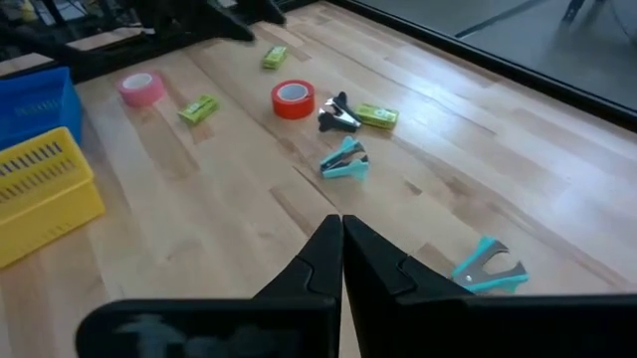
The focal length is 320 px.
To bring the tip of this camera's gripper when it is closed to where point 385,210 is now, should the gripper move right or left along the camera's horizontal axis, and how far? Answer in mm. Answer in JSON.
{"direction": "right", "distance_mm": 62}

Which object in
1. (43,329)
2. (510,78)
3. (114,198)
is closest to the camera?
(43,329)

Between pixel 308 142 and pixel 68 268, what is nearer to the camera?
pixel 68 268

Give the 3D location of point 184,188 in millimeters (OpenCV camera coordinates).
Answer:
(-153, 12, 375)

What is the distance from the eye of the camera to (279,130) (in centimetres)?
43.7

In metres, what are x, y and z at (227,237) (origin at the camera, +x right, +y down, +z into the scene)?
(-0.090, 0.060, 0.328)

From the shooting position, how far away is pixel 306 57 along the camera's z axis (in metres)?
0.568

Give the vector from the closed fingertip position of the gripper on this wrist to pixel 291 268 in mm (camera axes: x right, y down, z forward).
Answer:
(-16, 1, -39)

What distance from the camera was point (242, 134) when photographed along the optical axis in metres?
0.436

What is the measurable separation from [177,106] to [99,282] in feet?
0.904

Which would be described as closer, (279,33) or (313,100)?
(313,100)

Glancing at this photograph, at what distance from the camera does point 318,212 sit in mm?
344

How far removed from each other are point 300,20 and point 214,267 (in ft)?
1.814

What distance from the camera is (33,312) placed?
0.938 feet

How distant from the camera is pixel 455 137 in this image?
411mm

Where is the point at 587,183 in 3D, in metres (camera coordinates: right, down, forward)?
(0.296, 0.006, 0.351)

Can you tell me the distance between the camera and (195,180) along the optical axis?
383 mm

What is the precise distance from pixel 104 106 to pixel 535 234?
1.952 ft

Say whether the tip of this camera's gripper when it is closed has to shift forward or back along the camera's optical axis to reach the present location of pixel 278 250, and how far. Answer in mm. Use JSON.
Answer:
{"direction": "forward", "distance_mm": 207}

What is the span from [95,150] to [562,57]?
2682 millimetres

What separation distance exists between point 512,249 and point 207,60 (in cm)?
54.4

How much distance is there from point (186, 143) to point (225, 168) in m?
0.077

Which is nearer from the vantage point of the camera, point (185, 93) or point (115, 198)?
point (115, 198)

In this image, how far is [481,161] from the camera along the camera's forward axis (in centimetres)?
38.2

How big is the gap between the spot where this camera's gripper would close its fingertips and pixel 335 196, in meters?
0.249

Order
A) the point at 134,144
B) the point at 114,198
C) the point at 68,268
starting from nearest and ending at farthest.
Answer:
the point at 68,268, the point at 114,198, the point at 134,144

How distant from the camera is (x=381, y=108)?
435 mm
